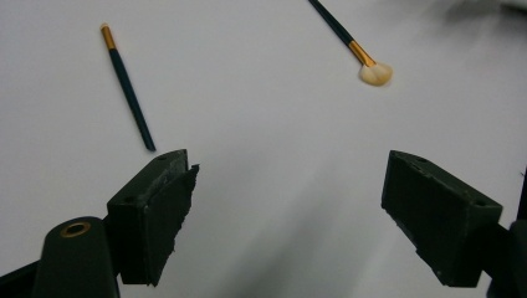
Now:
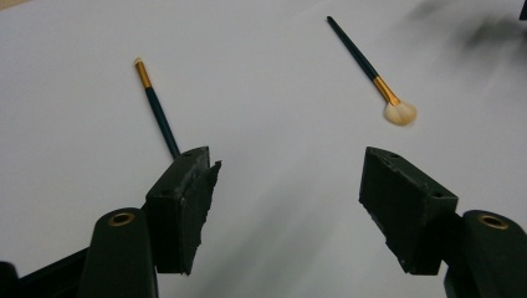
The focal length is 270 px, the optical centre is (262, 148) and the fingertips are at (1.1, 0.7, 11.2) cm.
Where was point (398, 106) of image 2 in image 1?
[373, 67]
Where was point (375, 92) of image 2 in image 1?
[350, 55]
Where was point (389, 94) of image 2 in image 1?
[364, 57]
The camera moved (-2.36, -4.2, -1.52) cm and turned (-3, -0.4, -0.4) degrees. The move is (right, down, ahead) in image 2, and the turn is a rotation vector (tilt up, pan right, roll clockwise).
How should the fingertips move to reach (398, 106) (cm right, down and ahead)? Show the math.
Match in image 1: (373, 67)
Lens distortion: small
Corrected for the turn = (373, 67) rotated by (3, 0.4, 0.4) degrees = (378, 52)
Parallax in y = 52 - 106 = -54 px
Pixels from centre = 52 - 148 = -96 px
Depth = (focal length * move down - pixels from centre * move ahead) / parallax = (270 * (-4.2) - (-96) * (-1.52)) / (-54) = (-1134 - 145.92) / (-54) = -1279.92 / (-54) = 23.7 cm
Right of the camera = (x - centre x) * depth / focal length = (398 - 262) * 23.7 / 270 = 11.9 cm
Down from the camera = (y - centre y) * depth / focal length = (106 - 148) * 23.7 / 270 = -3.7 cm
From the fingertips = (right, down, depth) - fingertips = (11.9, -3.7, 23.7) - (1.1, 0.7, 11.2) = (10.8, -4.4, 12.5) cm
Would the fingertips close on that exact spot? no
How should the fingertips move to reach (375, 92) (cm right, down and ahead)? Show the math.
Match in image 1: (350, 55)
Lens distortion: small
Corrected for the turn = (350, 55) rotated by (3, 0.4, 0.4) degrees = (355, 39)
Parallax in y = 39 - 92 = -53 px
Pixels from centre = 39 - 148 = -109 px
Depth = (focal length * move down - pixels from centre * move ahead) / parallax = (270 * (-4.2) - (-109) * (-1.52)) / (-53) = (-1134 - 165.68) / (-53) = -1299.68 / (-53) = 24.5 cm
Right of the camera = (x - centre x) * depth / focal length = (375 - 262) * 24.5 / 270 = 10.3 cm
Down from the camera = (y - centre y) * depth / focal length = (92 - 148) * 24.5 / 270 = -5.1 cm
From the fingertips = (right, down, depth) - fingertips = (10.3, -5.1, 24.5) - (1.1, 0.7, 11.2) = (9.2, -5.8, 13.3) cm
Would the fingertips close on that exact spot? no
